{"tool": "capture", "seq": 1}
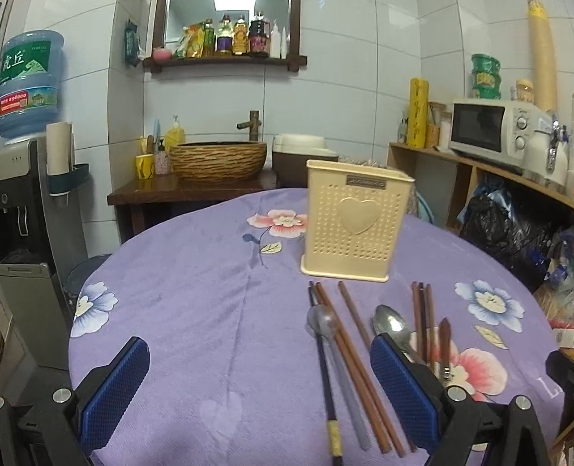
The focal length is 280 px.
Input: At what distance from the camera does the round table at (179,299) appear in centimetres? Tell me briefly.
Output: 30.8 cm, roughly.
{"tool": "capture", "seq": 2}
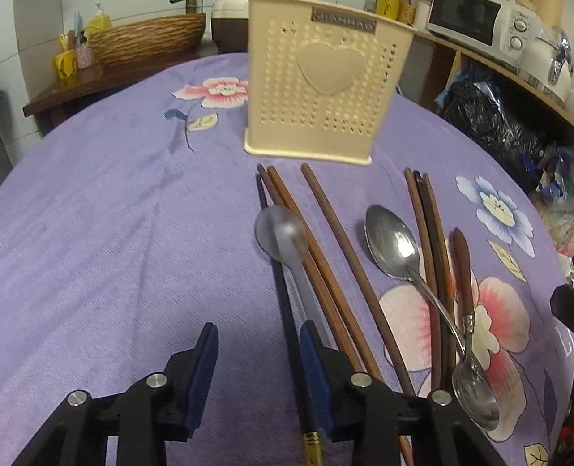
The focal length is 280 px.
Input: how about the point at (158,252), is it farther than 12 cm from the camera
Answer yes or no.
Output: yes
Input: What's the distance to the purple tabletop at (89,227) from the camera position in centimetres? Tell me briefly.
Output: Depth: 17.0 cm.
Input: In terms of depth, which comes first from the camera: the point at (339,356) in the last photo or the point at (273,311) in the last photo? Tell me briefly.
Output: The point at (339,356) in the last photo.
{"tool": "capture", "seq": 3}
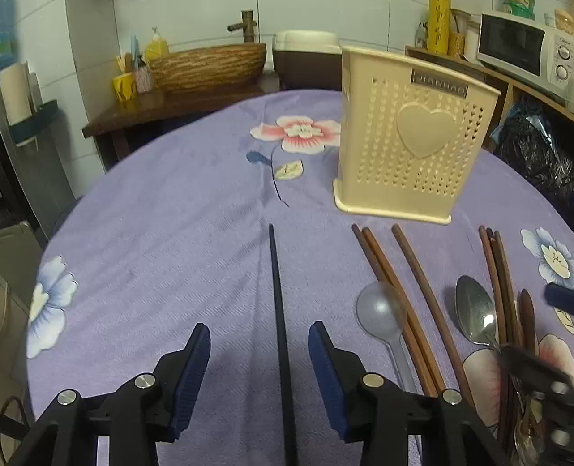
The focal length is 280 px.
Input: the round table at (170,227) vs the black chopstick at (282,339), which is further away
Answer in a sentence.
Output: The round table lies farther out.
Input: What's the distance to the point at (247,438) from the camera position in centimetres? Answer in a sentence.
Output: I'd estimate 11.7 cm.
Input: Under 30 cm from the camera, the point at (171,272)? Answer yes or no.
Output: yes
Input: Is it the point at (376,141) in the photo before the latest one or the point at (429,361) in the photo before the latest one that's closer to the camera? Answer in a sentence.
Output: The point at (429,361) in the photo before the latest one is nearer the lens.
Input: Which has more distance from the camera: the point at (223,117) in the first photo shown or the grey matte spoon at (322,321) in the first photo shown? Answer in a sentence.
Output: The point at (223,117) in the first photo shown sits farther back.
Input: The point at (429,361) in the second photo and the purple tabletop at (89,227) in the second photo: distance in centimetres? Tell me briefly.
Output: Somewhere around 25.4 cm.
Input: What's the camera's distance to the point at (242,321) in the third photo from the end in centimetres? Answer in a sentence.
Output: It's roughly 28.4 cm from the lens.
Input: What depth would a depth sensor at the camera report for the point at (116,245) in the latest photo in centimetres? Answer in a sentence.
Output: It's roughly 22.3 cm from the lens.
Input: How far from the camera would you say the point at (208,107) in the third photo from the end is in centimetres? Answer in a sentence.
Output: Its depth is about 118.8 cm.
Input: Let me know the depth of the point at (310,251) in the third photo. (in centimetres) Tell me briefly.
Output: Somewhere near 22.4 cm.
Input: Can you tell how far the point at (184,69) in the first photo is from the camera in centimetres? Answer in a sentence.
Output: The point at (184,69) in the first photo sits about 109.3 cm away.
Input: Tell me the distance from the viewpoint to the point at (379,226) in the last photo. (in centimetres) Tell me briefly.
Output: 25.3 cm or so.
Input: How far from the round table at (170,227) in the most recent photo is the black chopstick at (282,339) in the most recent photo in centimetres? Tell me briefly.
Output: Straight line: 15.0 cm.
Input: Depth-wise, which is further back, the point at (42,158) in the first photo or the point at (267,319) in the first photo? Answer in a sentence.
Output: The point at (42,158) in the first photo lies farther out.
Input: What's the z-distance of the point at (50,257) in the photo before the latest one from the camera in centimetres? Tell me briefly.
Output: Roughly 14.6 cm from the viewpoint.
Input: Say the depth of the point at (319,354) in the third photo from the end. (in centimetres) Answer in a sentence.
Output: It's about 24.8 cm away.
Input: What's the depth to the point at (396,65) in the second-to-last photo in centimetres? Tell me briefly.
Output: 19.3 cm.
